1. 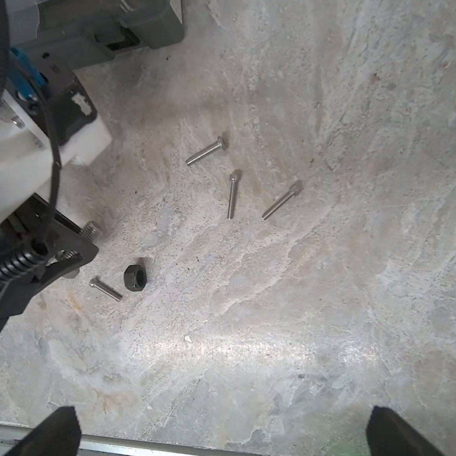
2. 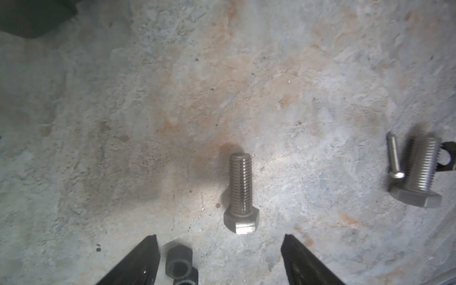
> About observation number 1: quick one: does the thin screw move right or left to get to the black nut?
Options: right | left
left
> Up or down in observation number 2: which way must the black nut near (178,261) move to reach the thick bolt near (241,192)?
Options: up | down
up
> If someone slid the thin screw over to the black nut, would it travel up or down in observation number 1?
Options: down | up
down
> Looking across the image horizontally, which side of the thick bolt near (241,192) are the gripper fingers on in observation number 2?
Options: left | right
left
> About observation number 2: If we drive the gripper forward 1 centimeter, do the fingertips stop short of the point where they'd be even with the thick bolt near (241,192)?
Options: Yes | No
Yes
